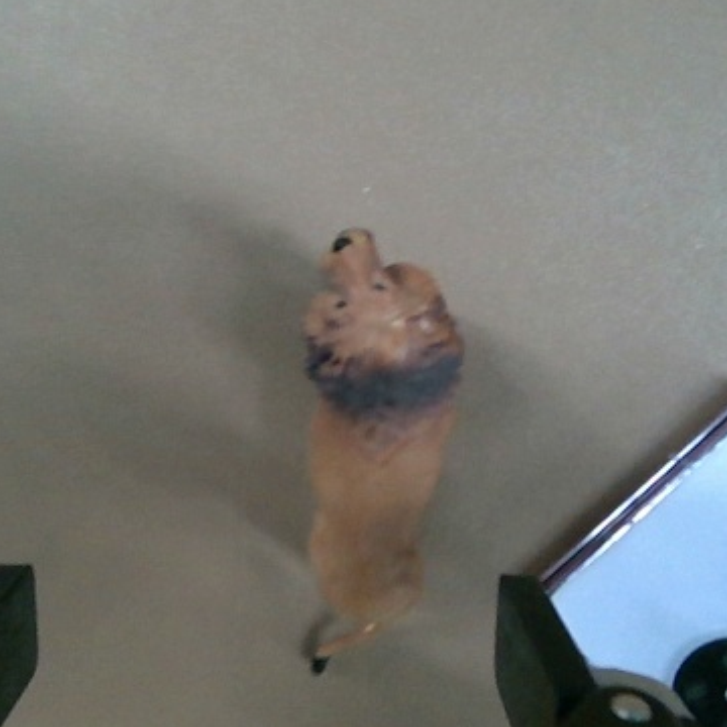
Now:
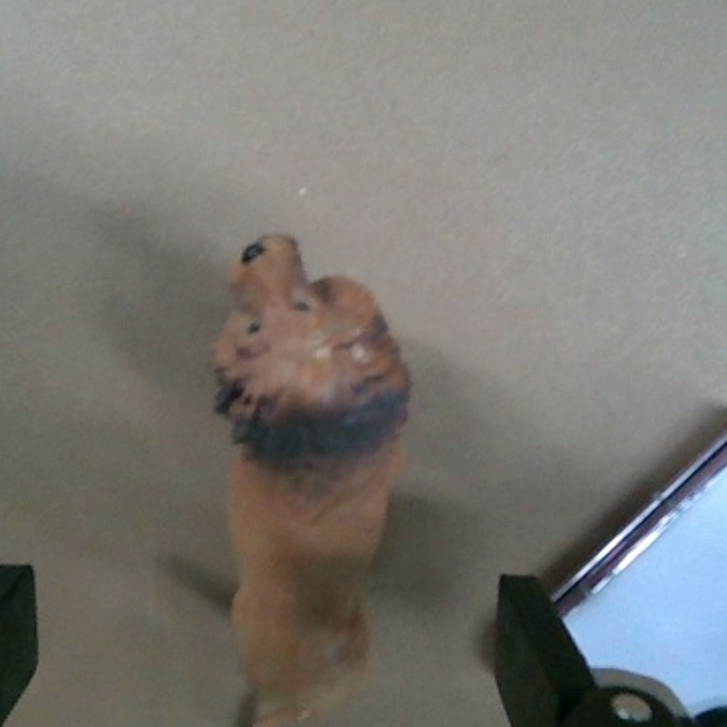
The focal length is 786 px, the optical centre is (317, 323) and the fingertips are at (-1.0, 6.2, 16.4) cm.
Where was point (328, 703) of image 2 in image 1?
[389, 620]
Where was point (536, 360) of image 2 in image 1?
[568, 337]
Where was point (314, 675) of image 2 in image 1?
[378, 594]
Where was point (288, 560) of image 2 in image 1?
[359, 497]
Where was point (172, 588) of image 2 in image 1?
[249, 528]
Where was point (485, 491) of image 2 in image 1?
[522, 450]
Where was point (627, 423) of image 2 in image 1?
[647, 392]
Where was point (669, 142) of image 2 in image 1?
[688, 147]
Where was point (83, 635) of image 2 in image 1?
[171, 568]
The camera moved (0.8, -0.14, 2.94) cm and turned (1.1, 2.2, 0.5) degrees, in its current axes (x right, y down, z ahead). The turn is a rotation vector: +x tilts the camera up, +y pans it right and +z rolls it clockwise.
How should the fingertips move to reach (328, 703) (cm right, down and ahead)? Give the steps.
Match in image 1: (389, 620)
Lens distortion: small
Corrected for the turn = (389, 620) rotated by (-1.1, -2.2, -0.5) degrees = (362, 636)
Shift in y = 636 − 703 = -67 px
Pixels from centre = 636 − 323 = 313 px
Depth = (focal length × move down − pixels from centre × move ahead) ÷ shift = (786 × (-0.14) − 313 × 2.94) ÷ (-67) = (-110.04 − 920.22) ÷ (-67) = -1030.26 ÷ (-67) = 15.4 cm
Right of the camera = (x − centre x) × depth ÷ focal length = (328 − 317) × 15.4 ÷ 786 = 0.2 cm
Down from the camera = (y − centre y) × depth ÷ focal length = (703 − 323) × 15.4 ÷ 786 = 7.4 cm
From the fingertips = (right, down, depth) − fingertips = (0.2, 7.4, 15.4) − (-1.0, 6.2, 16.4) = (1.2, 1.2, -1.0) cm
Between the fingers? maybe
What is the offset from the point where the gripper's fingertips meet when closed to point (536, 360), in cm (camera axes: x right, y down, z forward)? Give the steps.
Match in image 1: (568, 337)
Lens distortion: small
Corrected for the turn = (568, 337) rotated by (-1.1, -2.2, -0.5) degrees = (535, 350)
Shift in y = 350 − 360 = -10 px
Pixels from centre = 350 − 323 = 27 px
Depth = (focal length × move down − pixels from centre × move ahead) ÷ shift = (786 × (-0.14) − 27 × 2.94) ÷ (-10) = (-110.04 − 79.38) ÷ (-10) = -189.42 ÷ (-10) = 18.9 cm
Right of the camera = (x − centre x) × depth ÷ focal length = (536 − 317) × 18.9 ÷ 786 = 5.3 cm
Down from the camera = (y − centre y) × depth ÷ focal length = (360 − 323) × 18.9 ÷ 786 = 0.9 cm
From the fingertips = (right, down, depth) − fingertips = (5.3, 0.9, 18.9) − (-1.0, 6.2, 16.4) = (6.3, -5.3, 2.5) cm
Between the fingers? no
